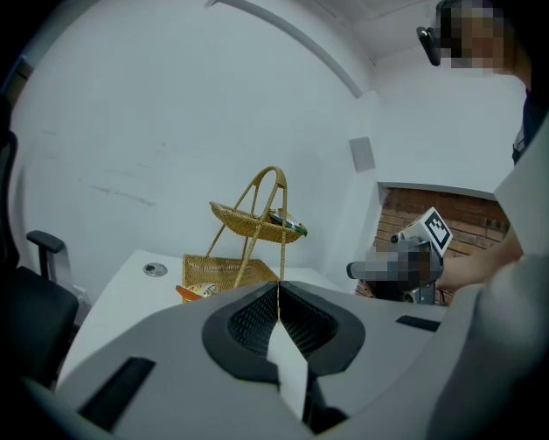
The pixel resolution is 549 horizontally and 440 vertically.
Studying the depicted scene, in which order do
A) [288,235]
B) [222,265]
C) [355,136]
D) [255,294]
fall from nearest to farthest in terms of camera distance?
[255,294]
[288,235]
[222,265]
[355,136]

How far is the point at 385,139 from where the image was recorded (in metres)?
0.68

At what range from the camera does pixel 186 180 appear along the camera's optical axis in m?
0.40

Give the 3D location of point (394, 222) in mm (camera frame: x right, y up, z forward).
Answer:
(810, -20, 706)

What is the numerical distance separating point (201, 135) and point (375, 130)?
1.01 m

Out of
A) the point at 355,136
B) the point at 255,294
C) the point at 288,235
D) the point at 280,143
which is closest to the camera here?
the point at 255,294

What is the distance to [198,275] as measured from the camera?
0.31m

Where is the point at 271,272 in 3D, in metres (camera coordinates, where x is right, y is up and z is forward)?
(-0.010, -0.167, 0.404)

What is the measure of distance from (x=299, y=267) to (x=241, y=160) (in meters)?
0.61

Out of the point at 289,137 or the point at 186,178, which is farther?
the point at 289,137

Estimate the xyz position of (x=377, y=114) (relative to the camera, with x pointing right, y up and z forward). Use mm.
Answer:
(764, 791, 667)

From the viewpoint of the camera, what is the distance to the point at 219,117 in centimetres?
40.3

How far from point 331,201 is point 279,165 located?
39.4cm

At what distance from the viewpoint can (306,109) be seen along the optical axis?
1.844 feet

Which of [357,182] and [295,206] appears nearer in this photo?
[295,206]

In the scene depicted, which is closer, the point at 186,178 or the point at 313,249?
the point at 186,178

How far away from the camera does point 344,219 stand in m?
0.83

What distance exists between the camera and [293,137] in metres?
0.56

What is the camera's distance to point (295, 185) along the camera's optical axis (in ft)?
2.01

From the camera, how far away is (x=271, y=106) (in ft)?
1.58

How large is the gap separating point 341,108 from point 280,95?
1.627ft

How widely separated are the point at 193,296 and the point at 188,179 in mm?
387

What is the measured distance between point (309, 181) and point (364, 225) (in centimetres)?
45.4
